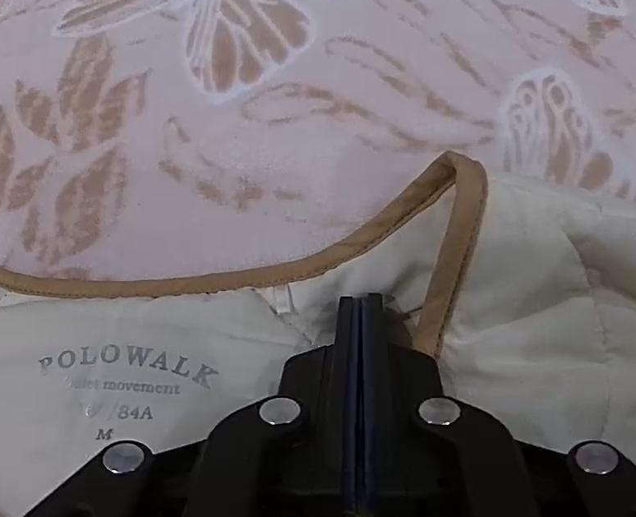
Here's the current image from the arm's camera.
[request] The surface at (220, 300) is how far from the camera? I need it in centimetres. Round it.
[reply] 12 centimetres
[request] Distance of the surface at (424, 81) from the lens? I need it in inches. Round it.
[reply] 6 inches
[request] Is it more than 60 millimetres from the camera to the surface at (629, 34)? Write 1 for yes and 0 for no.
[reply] 1
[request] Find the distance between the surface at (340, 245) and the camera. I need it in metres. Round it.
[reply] 0.12 metres
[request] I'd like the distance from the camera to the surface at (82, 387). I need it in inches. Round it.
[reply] 4 inches
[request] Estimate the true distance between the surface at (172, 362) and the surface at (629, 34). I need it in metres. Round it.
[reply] 0.19 metres
